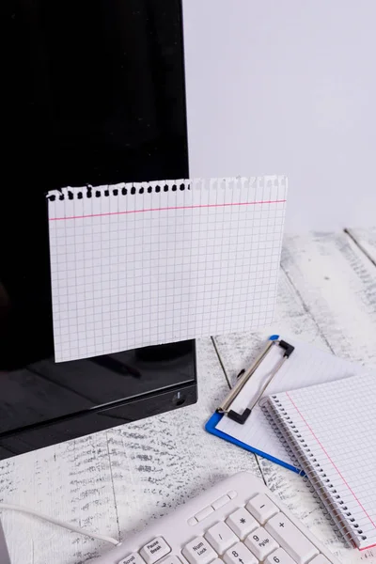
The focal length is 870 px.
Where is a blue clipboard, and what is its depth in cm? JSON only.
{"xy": [239, 443], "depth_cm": 64.8}
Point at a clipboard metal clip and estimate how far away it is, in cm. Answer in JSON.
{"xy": [248, 375], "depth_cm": 71.1}
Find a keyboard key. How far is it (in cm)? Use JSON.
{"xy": [260, 543], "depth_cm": 55.1}
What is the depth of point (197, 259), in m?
0.569
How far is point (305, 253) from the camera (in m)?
0.937
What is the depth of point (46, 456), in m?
0.636
